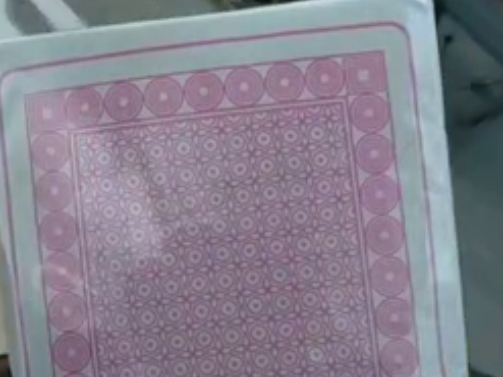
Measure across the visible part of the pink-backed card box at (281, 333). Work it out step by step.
Physical span ≈ 6.3 cm
Opposite edges: (12, 366), (463, 312)
Apparent span = sqrt((463 - 12)^2 + (366 - 312)^2) = 454 px
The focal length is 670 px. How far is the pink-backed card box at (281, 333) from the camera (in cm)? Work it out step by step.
Distance from the camera = focal length * physical span / apparent span = 670 * 6.3 / 454 = 9.3 cm
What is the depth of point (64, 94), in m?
0.093
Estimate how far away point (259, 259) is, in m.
0.093
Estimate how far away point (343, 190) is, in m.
0.093
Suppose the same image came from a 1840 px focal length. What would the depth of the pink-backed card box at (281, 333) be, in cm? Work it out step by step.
Distance from the camera = focal length * physical span / apparent span = 1840 * 6.3 / 454 = 25.5 cm
